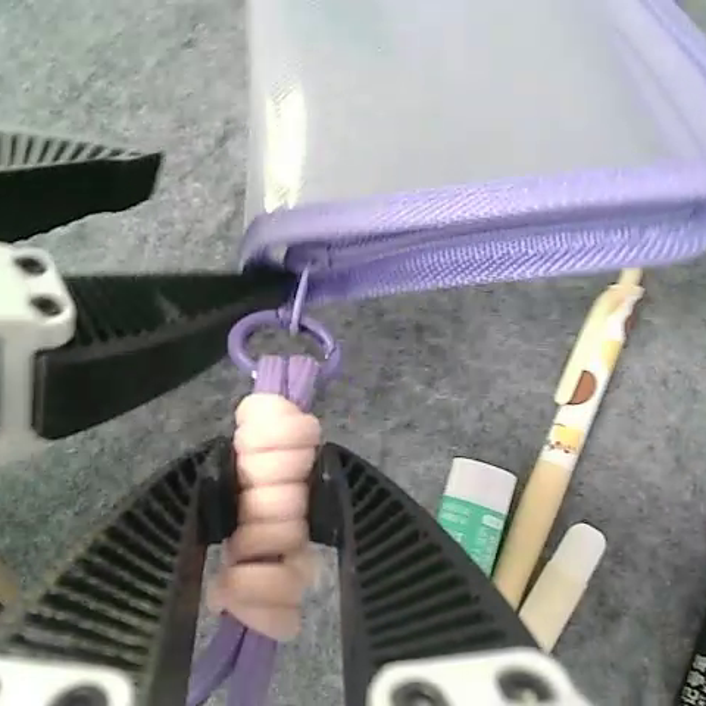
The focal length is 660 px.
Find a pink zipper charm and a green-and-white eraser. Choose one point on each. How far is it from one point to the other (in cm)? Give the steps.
Pink zipper charm: pixel (269, 508), depth ≈ 12.5 cm
Green-and-white eraser: pixel (478, 508), depth ≈ 20.7 cm
Offset across the image ≈ 6.2 cm
Depth offset = 20.7 - 12.5 = 8.2 cm
Total distance = √(offset across the image² + depth offset²) = √(6.2² + 8.2²) = 10.3 cm
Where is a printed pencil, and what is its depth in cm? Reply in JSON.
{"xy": [574, 427], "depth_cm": 21.5}
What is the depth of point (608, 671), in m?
0.201
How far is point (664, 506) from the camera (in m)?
0.213
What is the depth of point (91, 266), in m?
0.264
